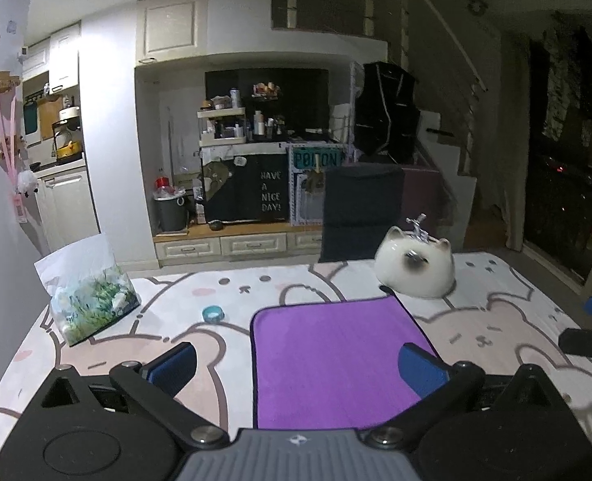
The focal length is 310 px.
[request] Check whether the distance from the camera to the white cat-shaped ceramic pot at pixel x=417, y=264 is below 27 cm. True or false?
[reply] False
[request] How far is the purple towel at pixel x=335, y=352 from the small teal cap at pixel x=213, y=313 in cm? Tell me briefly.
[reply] I get 22.9 cm.
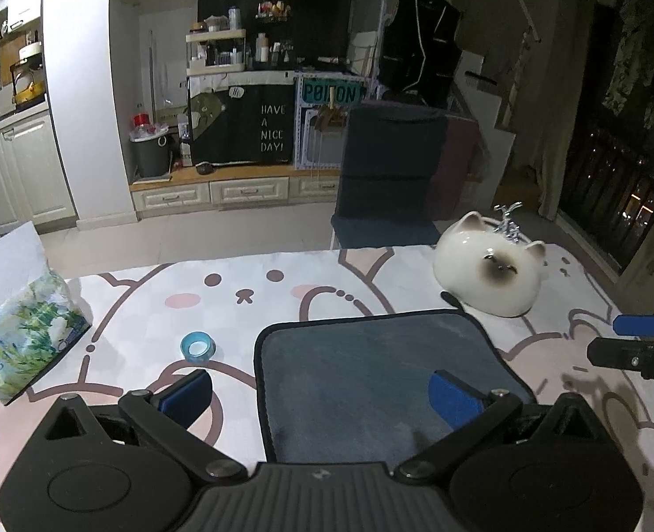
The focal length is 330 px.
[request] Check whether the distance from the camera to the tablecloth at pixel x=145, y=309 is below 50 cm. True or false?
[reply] True
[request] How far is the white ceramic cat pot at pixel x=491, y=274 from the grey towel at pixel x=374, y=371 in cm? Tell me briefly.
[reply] I get 21.4 cm.
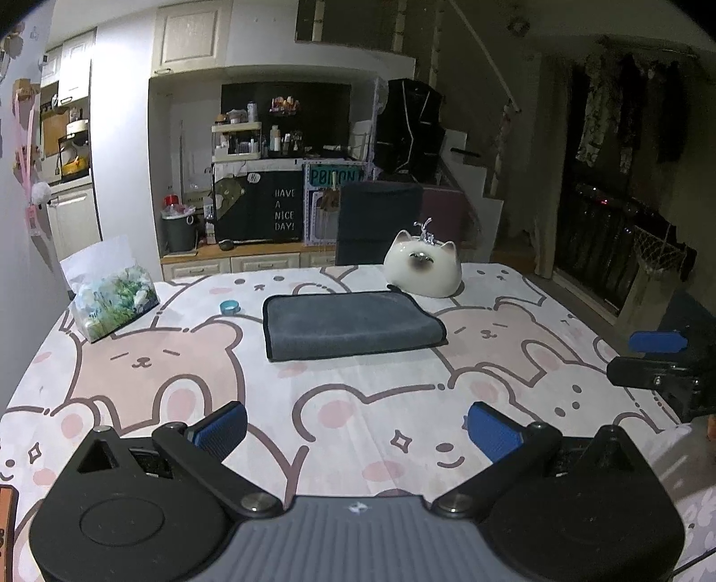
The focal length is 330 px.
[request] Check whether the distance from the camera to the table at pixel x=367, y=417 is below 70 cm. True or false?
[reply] True
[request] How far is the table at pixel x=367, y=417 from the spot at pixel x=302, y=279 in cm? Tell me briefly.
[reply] I get 40.9 cm.
